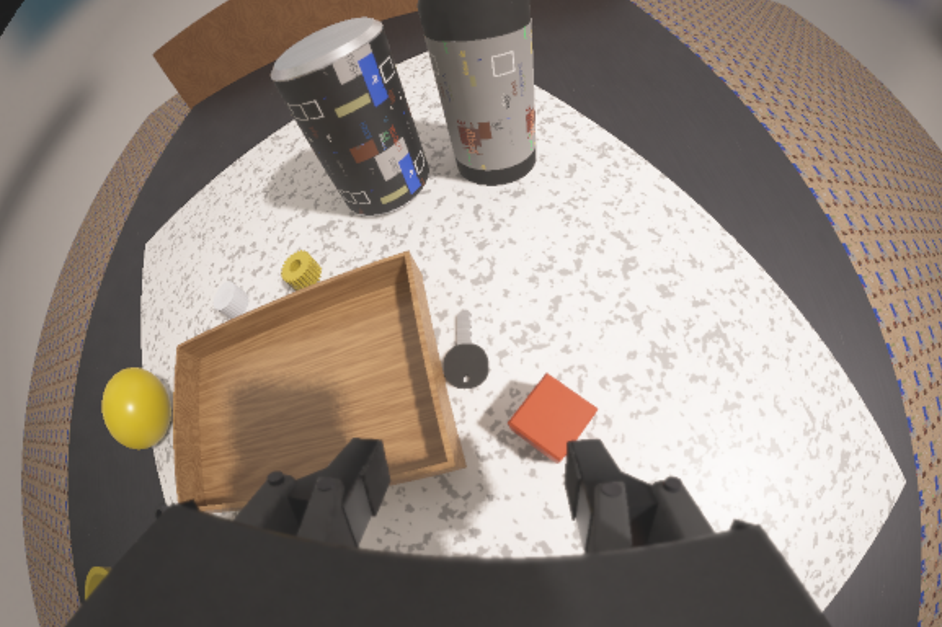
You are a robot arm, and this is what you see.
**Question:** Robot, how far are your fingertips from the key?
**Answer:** 8.9 centimeters

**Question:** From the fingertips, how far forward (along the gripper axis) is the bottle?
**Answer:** 9.0 centimeters

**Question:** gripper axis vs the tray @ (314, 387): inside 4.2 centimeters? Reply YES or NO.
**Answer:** NO

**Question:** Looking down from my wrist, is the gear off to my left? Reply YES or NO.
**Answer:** YES

